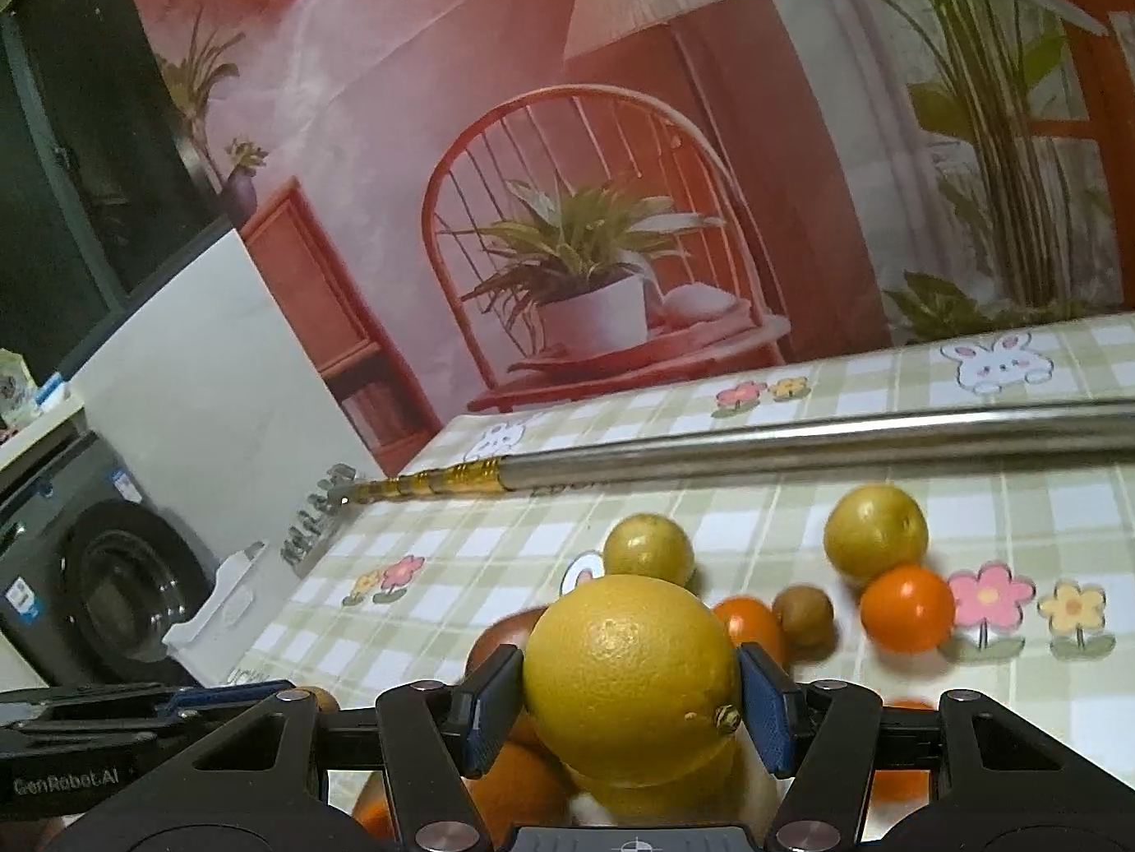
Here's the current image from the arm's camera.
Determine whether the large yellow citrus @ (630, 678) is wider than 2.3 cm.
yes
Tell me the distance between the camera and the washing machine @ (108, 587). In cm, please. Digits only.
114.6
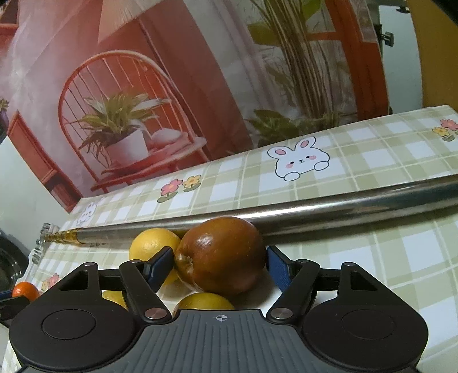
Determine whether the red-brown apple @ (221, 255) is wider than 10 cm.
no
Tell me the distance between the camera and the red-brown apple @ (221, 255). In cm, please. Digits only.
12.2
